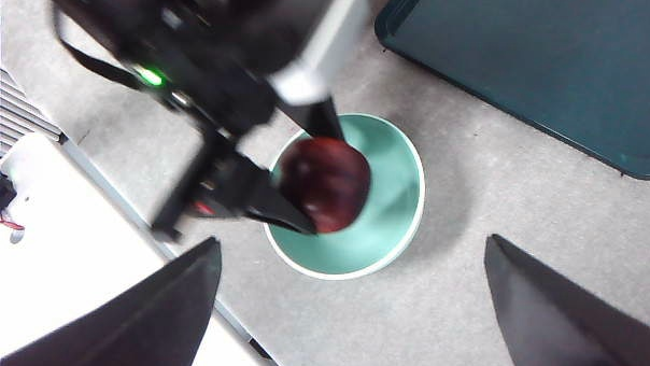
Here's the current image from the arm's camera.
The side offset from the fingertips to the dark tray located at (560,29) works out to 17 cm to the right.
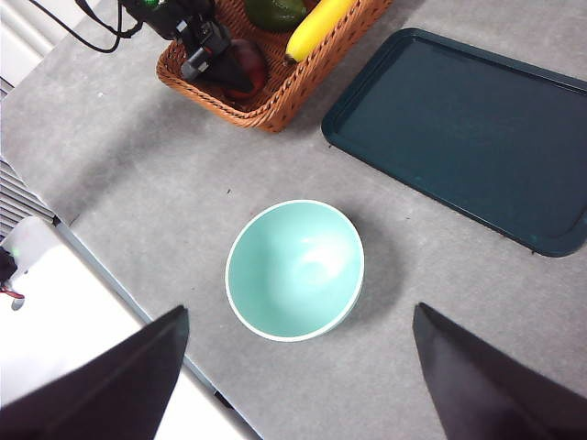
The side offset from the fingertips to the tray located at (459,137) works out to 15 cm to the right.
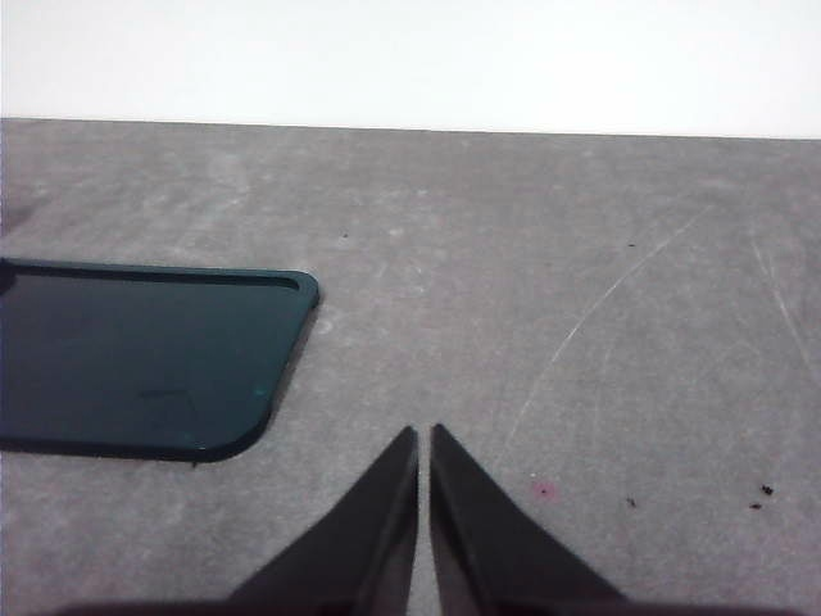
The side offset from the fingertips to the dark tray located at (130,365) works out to 16 cm to the left.
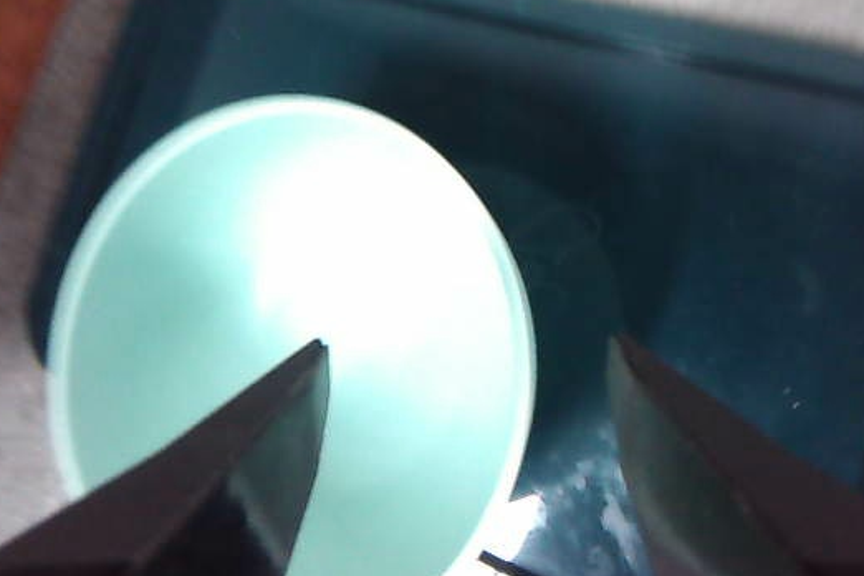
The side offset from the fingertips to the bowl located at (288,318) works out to 5 cm to the left.
